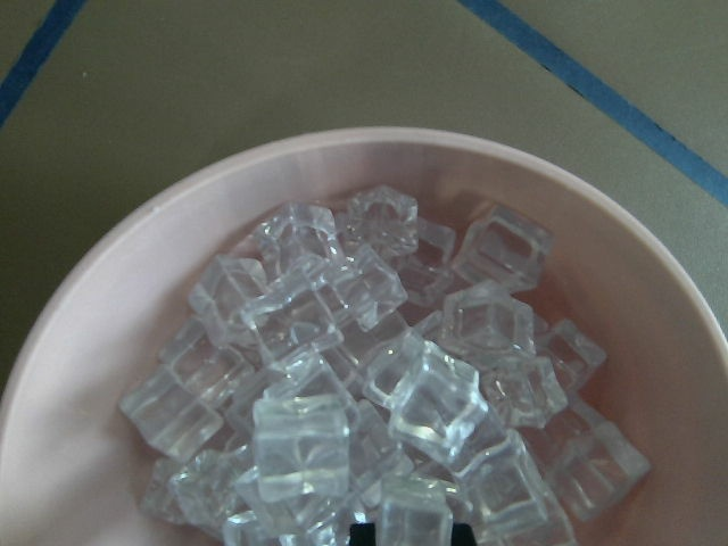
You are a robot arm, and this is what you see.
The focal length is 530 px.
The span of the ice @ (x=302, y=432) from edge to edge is 3.0 cm.
